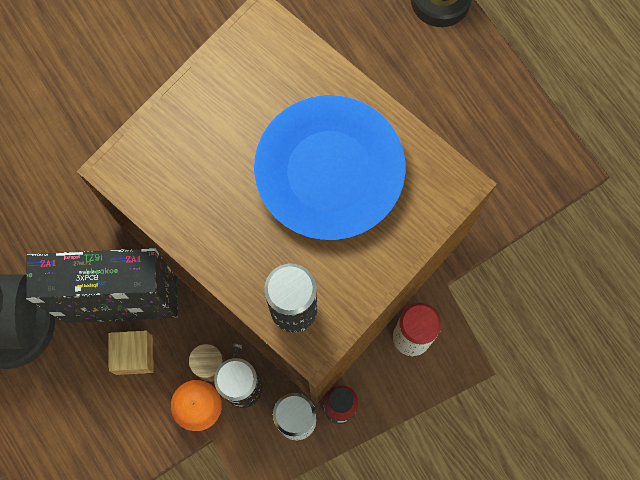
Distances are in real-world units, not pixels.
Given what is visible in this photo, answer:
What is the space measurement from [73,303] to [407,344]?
426 millimetres

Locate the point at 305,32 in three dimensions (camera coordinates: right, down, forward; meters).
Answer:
(-0.018, -0.253, 1.238)

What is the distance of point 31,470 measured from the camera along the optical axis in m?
1.368

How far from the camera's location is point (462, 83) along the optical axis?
149.4 centimetres

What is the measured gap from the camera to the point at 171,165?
1199mm

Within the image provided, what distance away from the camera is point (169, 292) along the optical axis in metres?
1.343

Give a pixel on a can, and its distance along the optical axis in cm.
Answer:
(291,297), 102.6 cm

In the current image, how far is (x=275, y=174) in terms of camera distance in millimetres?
1185

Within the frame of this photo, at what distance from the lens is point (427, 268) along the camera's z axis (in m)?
1.258

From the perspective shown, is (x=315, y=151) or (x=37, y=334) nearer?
(x=315, y=151)

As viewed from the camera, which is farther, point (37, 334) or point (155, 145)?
point (37, 334)

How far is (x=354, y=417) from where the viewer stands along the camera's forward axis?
4.537ft

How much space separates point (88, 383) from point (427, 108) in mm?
621

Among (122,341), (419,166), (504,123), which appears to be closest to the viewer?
(419,166)

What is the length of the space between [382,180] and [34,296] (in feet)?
1.446

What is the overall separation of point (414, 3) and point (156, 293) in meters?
0.595

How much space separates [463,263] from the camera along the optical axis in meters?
1.432

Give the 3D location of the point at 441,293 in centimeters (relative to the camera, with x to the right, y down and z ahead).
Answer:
(17.0, 7.5, 142.2)
